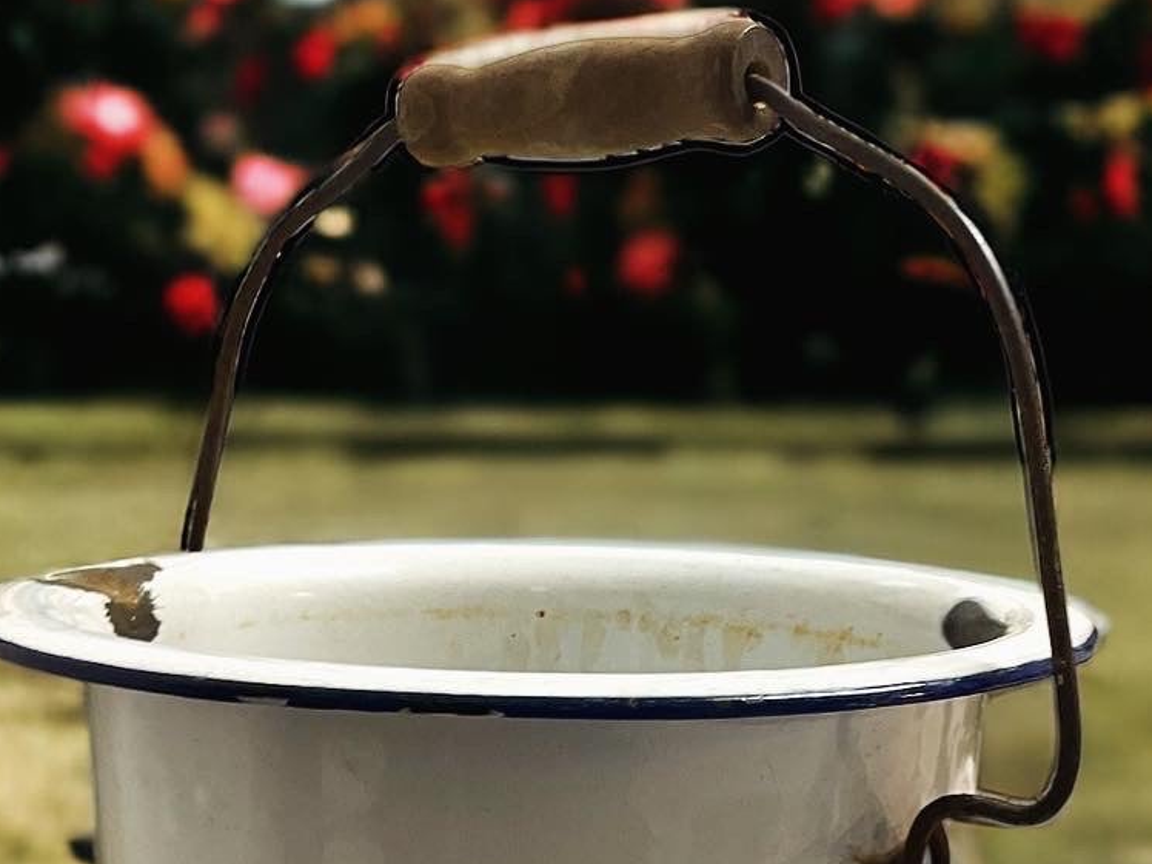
Using depth, how far is the metal bail handle at x=638, y=127 from the wooden handle grip at x=593, y=88? Round it.
Answer:
Straight-line distance, the metal bail handle at x=638, y=127 to the wooden handle grip at x=593, y=88: 2 cm.
Using depth, how far is the spot at x=930, y=769 from the spot at x=812, y=773? Round it.
Answer:
Straight-line distance, the spot at x=930, y=769 to the spot at x=812, y=773: 5 cm.
Using depth, how far is the spot at x=154, y=766 from the spot at x=738, y=602? Round it.
Answer:
Straight-line distance, the spot at x=154, y=766 to the spot at x=738, y=602: 22 cm.
how far away is the metal bail handle at x=638, y=127 from the camera in this shot
Round it.
Answer:
Along the camera's viewing axis, the metal bail handle at x=638, y=127 is 86 cm out.
I'd like the distance from the camera to the wooden handle grip at x=593, y=88. Round it.
Answer:
The camera depth at the wooden handle grip at x=593, y=88 is 87 cm.
